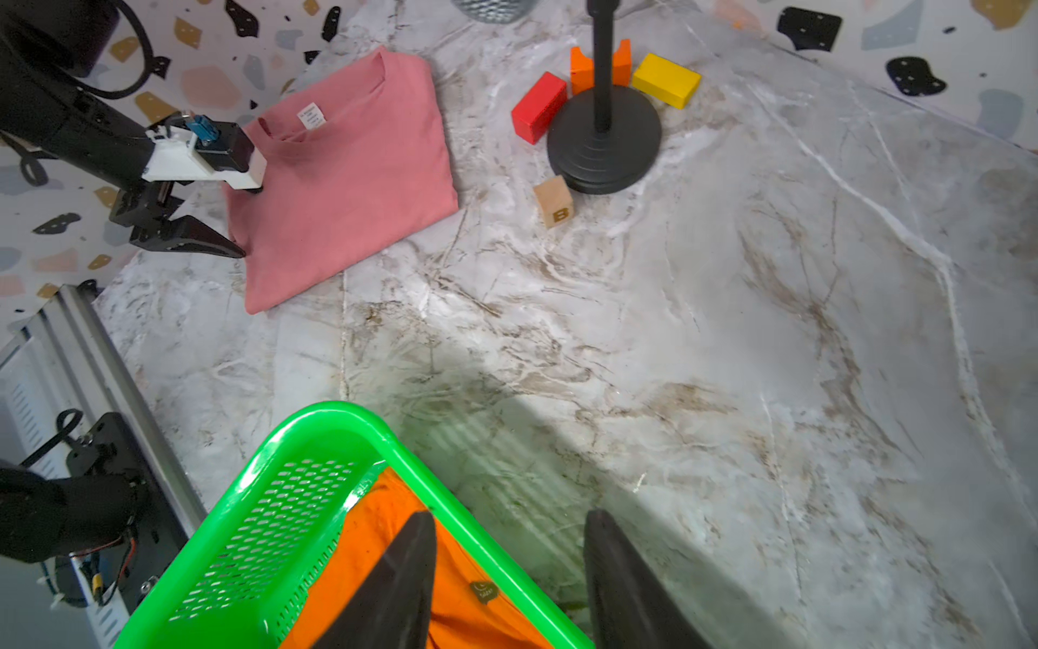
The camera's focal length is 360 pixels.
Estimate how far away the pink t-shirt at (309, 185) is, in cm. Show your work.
Real size ~ 28.5 cm
Endpoints: (229, 227), (441, 117)
Size in pixels = sqrt((441 - 229)**2 + (227 - 117)**2) = 239 px
Depth = focal length * real size / size in pixels = 360 * 28.5 / 239 = 42.9 cm
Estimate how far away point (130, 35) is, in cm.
40.9
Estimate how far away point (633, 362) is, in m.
0.317
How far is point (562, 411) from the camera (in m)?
0.319
